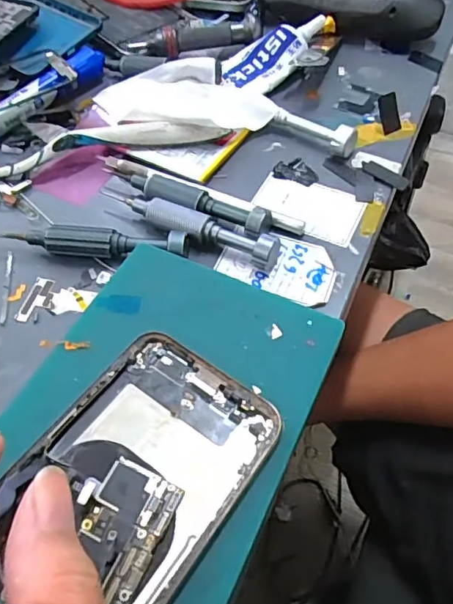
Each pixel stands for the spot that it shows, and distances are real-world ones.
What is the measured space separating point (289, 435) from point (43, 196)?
199 millimetres

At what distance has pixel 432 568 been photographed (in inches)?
18.49

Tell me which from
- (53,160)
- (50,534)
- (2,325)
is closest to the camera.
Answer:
(50,534)

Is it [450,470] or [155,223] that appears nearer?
[155,223]

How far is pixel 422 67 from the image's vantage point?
37.4cm

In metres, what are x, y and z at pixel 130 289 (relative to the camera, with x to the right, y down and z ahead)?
(-0.045, -0.006, 0.247)

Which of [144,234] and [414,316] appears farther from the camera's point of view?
[414,316]

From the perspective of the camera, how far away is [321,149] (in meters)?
0.324

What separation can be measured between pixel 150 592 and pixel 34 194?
8.69 inches

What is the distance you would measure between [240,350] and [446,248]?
112.3 cm

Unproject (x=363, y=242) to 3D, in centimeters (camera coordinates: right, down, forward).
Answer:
(7.3, -3.2, 28.2)

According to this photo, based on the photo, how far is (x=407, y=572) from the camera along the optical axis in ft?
1.610

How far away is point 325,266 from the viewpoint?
271 mm

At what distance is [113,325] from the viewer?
0.769ft

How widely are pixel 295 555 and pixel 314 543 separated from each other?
0.120 feet

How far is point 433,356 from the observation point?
452 millimetres

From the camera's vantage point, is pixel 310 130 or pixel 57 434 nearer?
pixel 57 434

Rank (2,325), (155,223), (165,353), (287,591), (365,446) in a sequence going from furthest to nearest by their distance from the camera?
(287,591) > (365,446) > (155,223) > (2,325) > (165,353)

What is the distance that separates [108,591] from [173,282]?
0.411ft

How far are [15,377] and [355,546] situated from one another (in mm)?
815

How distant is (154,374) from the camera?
0.218m

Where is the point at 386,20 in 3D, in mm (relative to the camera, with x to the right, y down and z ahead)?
(119, -209, 378)

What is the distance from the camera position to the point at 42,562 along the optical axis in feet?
0.449
